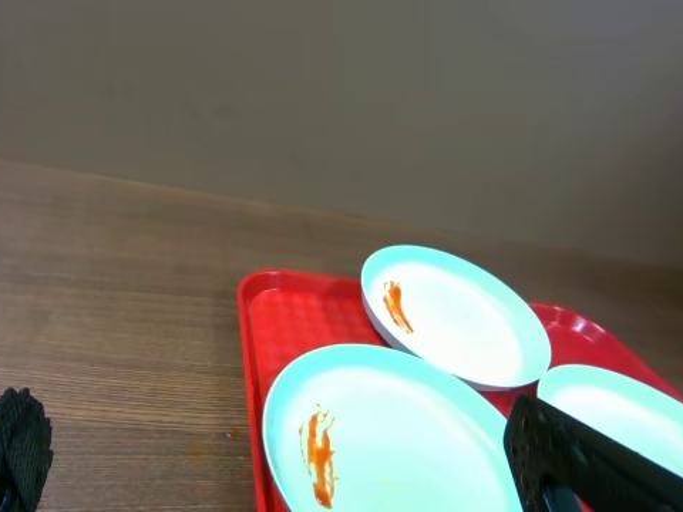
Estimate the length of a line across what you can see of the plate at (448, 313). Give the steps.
Physical size ≈ 18.1 cm
Opposite edges: (363, 270), (550, 363)
Size in the image = √((550 − 363)² + (363 − 270)²) = 209 px
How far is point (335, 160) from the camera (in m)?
0.605
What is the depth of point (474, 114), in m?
0.589
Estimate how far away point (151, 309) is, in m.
0.378
